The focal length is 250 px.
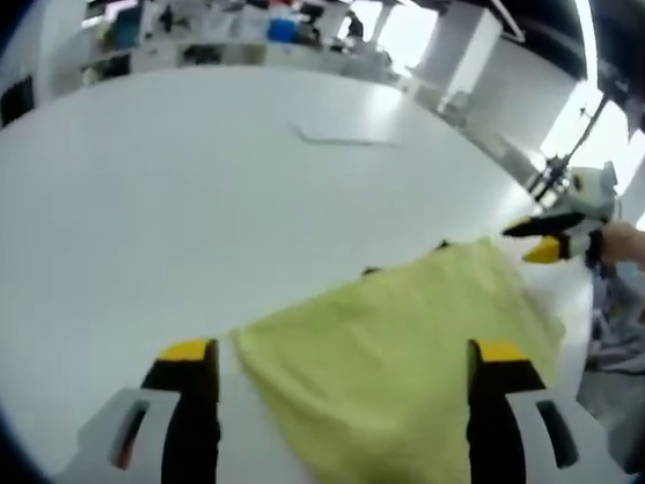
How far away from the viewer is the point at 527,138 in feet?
9.41

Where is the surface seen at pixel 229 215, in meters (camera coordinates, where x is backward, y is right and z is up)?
(-0.229, -0.091, 0.025)

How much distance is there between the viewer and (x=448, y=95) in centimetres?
313.5

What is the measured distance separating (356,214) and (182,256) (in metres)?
0.19

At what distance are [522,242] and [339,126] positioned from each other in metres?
0.44

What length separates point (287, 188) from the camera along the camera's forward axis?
10.97 inches

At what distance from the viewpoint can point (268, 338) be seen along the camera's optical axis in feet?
0.52

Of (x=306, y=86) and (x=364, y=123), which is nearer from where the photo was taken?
(x=364, y=123)

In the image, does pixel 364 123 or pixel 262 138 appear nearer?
pixel 262 138

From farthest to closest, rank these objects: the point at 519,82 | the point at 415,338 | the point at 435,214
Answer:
the point at 519,82 > the point at 435,214 > the point at 415,338

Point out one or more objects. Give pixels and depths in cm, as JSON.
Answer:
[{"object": "large table", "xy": [136, 222], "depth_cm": 18.9}, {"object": "garment", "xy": [395, 373], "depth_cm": 16.0}]

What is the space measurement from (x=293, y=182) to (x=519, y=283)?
35.2 cm

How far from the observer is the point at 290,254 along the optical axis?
0.720 ft

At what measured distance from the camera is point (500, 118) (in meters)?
3.13

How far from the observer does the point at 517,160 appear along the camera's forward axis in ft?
5.43

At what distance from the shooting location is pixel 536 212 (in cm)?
52.9

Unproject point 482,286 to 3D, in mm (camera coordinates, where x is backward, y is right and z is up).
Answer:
(-242, 186, -53)

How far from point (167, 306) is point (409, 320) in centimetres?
19.6
